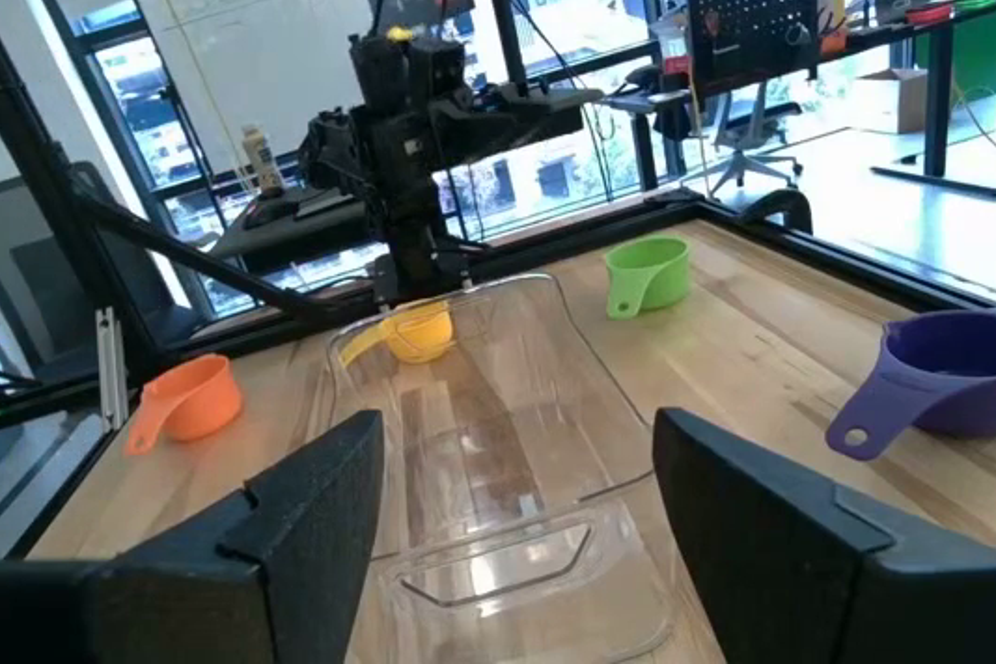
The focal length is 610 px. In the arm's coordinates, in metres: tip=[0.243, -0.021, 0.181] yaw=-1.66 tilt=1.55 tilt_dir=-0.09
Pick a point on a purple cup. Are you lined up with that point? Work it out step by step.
Purple cup: pixel (955, 383)
Where the gripper would land if it went straight down: below the image
Gap right in the image ≈ 0.215 m
Gap up in the image ≈ 0.183 m
Image right, in the arm's axes = (cos(yaw), sin(yaw)) = (cos(-1.66), sin(-1.66)) = (-0.089, -0.996)
Image up, in the arm's axes = (-sin(yaw), cos(yaw)) = (0.996, -0.089)
Move = gap right · image right + gap up · image up = 0.215 · (-0.089, -0.996) + 0.183 · (0.996, -0.089) = (0.163, -0.230) m
Goal = tip + move = (0.243, -0.021) + (0.163, -0.230) = (0.406, -0.251) m
Length of the move = √(0.163² + (-0.230)²) = 0.282 m
Lined up (within 0.02 m)? 0.282 ≥ 0.02, so no
